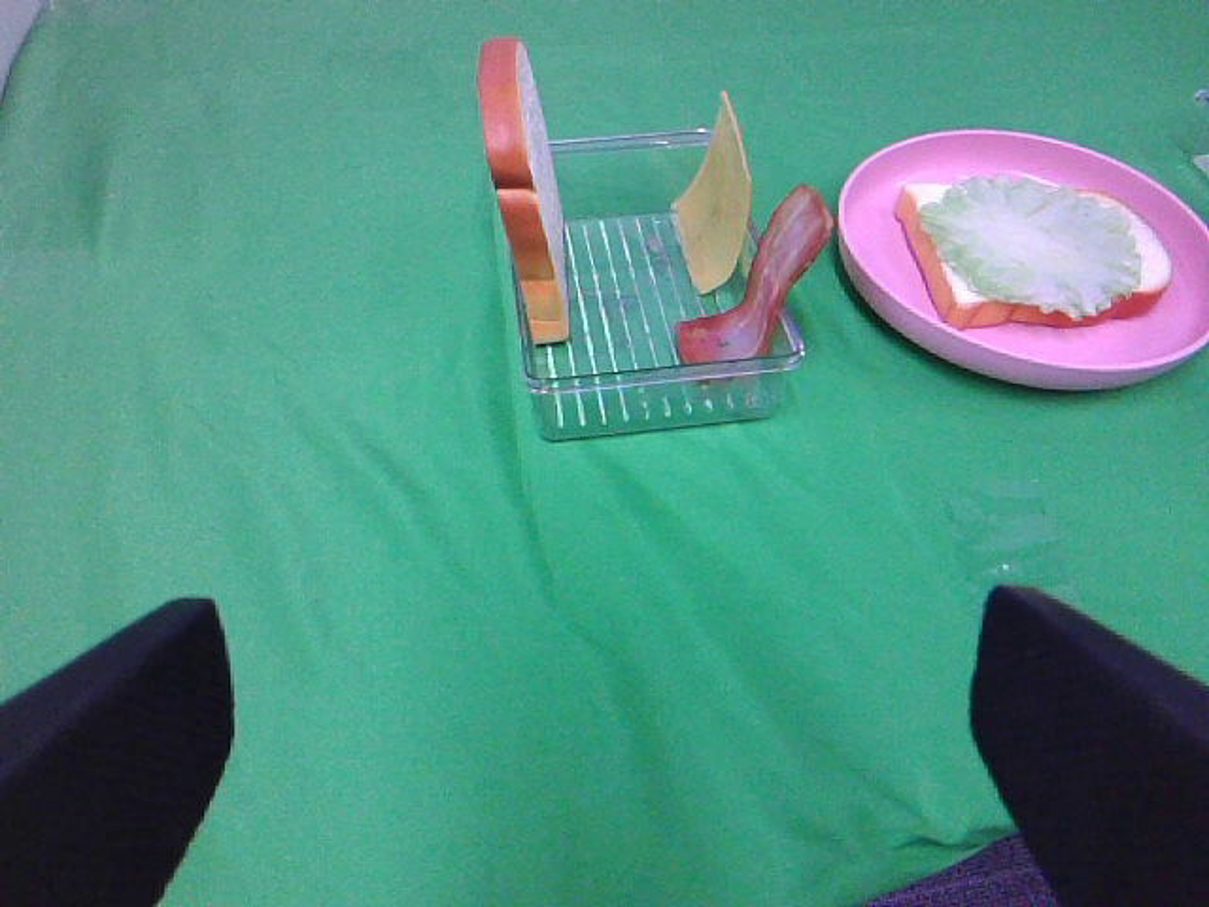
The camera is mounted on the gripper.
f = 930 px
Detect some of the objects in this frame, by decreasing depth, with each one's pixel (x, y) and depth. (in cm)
pink plate: [877, 261], 54.5 cm
yellow cheese slice: [713, 214], 52.6 cm
green lettuce leaf: [1053, 248], 51.7 cm
bread slice: [956, 303], 49.5 cm
bread slice: [520, 163], 42.0 cm

